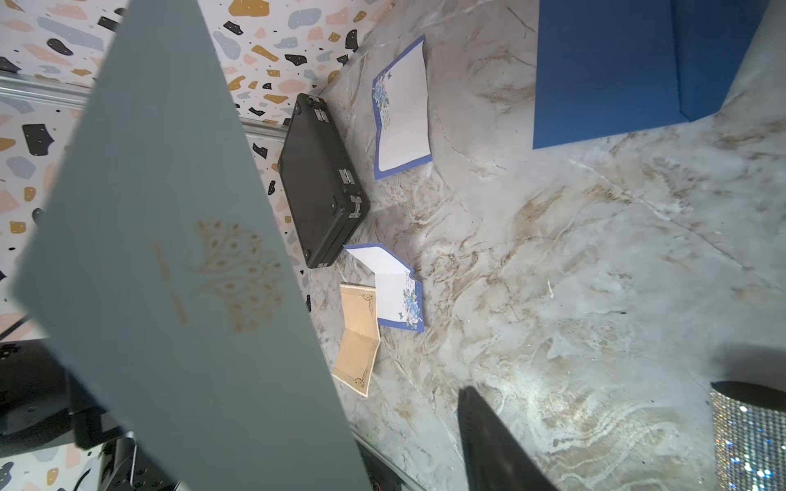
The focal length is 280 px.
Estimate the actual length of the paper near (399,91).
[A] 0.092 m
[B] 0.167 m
B
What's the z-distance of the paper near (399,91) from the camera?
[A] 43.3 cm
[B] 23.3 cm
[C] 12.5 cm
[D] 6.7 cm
A
